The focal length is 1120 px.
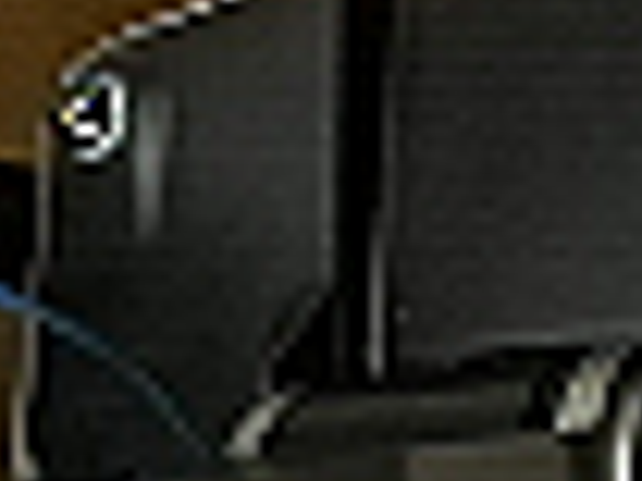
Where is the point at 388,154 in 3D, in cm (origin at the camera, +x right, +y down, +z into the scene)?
(3.8, -4.7, 60.8)

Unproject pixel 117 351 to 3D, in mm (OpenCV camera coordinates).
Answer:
(-107, 60, 652)

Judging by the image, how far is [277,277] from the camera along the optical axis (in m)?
0.59

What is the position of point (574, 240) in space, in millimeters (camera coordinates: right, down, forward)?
(121, 0, 520)

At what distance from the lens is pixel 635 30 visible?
1.745ft

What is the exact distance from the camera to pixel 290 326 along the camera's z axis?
0.58m

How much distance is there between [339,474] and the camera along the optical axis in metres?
0.29

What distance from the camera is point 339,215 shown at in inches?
22.94

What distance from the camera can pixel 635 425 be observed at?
372mm

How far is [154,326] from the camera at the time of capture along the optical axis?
2.133 ft

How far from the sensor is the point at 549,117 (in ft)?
1.82

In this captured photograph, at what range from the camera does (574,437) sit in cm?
36.5

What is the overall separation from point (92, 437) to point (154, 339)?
0.227ft
